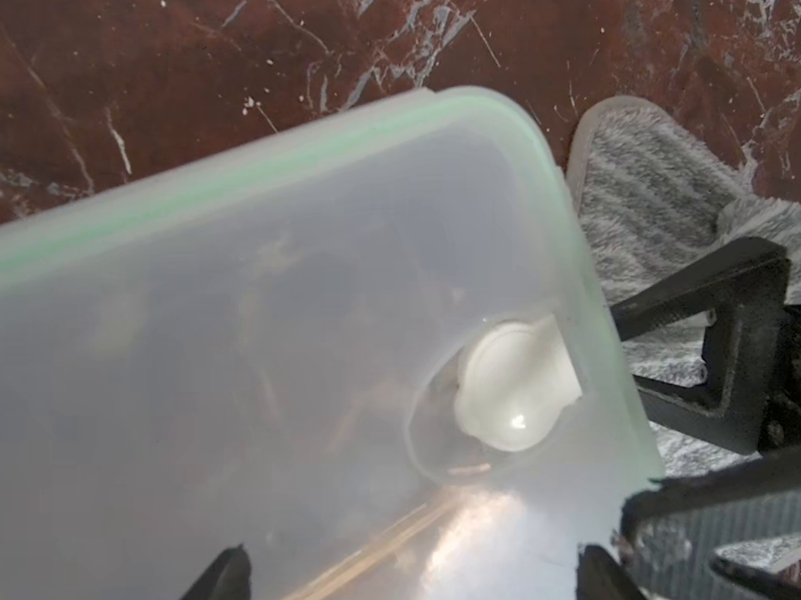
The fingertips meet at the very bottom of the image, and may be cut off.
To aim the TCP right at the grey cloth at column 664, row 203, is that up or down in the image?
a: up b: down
a
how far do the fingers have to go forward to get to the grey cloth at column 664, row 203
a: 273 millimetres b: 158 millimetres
b
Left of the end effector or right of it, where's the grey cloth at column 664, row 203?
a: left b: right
b
